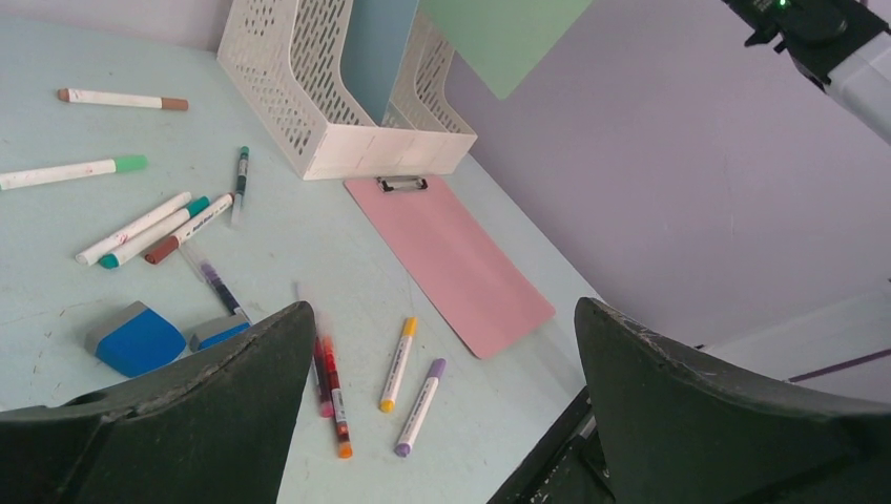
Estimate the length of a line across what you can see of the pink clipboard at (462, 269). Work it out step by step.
True size ~ 28.4 cm
Edges: (398, 191), (520, 338)
Size in the image = sqrt((520 - 398)**2 + (338 - 191)**2) = 191 px
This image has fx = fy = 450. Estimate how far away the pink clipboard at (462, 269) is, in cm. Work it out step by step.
Depth = focal length * true size / size in the image = 450 * 28.4 / 191 = 66.9 cm
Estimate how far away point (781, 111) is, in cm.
67.6
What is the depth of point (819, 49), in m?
0.408
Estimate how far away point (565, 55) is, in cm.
84.9
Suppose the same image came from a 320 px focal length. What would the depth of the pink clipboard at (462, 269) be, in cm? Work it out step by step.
Depth = focal length * true size / size in the image = 320 * 28.4 / 191 = 47.6 cm
